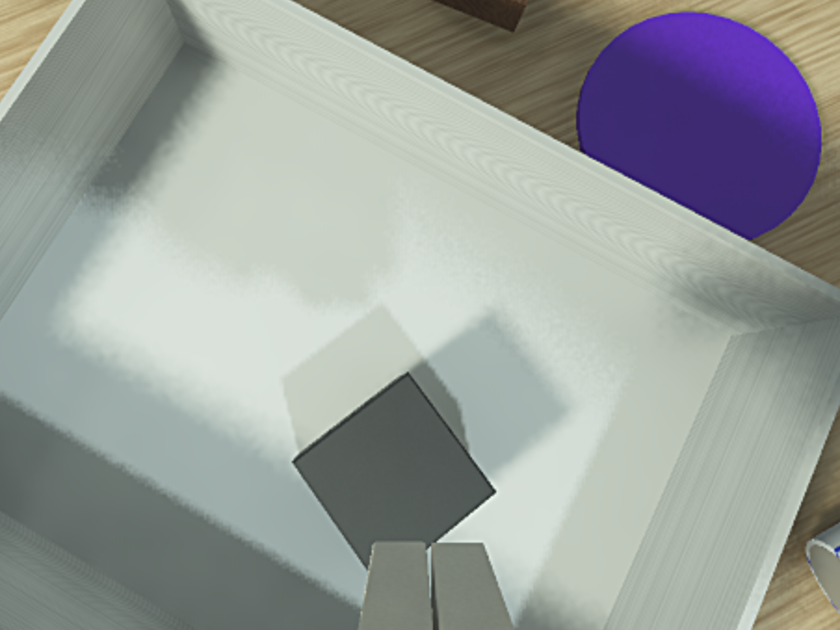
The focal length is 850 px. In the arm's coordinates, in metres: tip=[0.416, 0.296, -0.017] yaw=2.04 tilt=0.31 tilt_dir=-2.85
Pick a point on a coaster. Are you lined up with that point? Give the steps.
Coaster: pixel (703, 119)
Spot straight below the gripper: (399, 526)
Error right in the image ≈ 0.111 m
Error up in the image ≈ 0.129 m
Image right, in the arm's axes = (cos(yaw), sin(yaw)) = (cos(2.04), sin(2.04)) = (-0.452, 0.892)
Image up, in the arm's axes = (-sin(yaw), cos(yaw)) = (-0.892, -0.452)
Move = error right · image right + error up · image up = 0.111 · (-0.452, 0.892) + 0.129 · (-0.892, -0.452) = (-0.165, 0.041) m
Goal = tip + move = (0.416, 0.296) + (-0.165, 0.041) = (0.251, 0.337) m
Distance to move = √((-0.165)² + 0.041²) = 0.170 m
Lined up (within 0.02 m)? 0.170 ≥ 0.02, so no
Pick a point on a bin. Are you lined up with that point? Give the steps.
Bin: pixel (261, 300)
Spot straight below the gripper: (399, 526)
Error right in the image ≈ -0.042 m
Error up in the image ≈ 0.065 m
Image right, in the arm's axes = (cos(yaw), sin(yaw)) = (cos(2.04), sin(2.04)) = (-0.452, 0.892)
Image up, in the arm's axes = (-sin(yaw), cos(yaw)) = (-0.892, -0.452)
Move = error right · image right + error up · image up = -0.042 · (-0.452, 0.892) + 0.065 · (-0.892, -0.452) = (-0.039, -0.067) m
Goal = tip + move = (0.416, 0.296) + (-0.039, -0.067) = (0.377, 0.229) m
Distance to move = √((-0.039)² + (-0.067)²) = 0.078 m
Lined up (within 0.02 m)? 0.078 ≥ 0.02, so no
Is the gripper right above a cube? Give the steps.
Cube: pixel (393, 472)
Spot straight below the gripper: (399, 526)
Error right in the image ≈ -0.002 m
Error up in the image ≈ 0.014 m
Image right, in the arm's axes = (cos(yaw), sin(yaw)) = (cos(2.04), sin(2.04)) = (-0.452, 0.892)
Image up, in the arm's axes = (-sin(yaw), cos(yaw)) = (-0.892, -0.452)
Move = error right · image right + error up · image up = -0.002 · (-0.452, 0.892) + 0.014 · (-0.892, -0.452) = (-0.012, -0.008) m
Goal = tip + move = (0.416, 0.296) + (-0.012, -0.008) = (0.404, 0.288) m
Distance to move = √((-0.012)² + (-0.008)²) = 0.014 m
Lined up (within 0.02 m)? 0.014 < 0.02, so yes
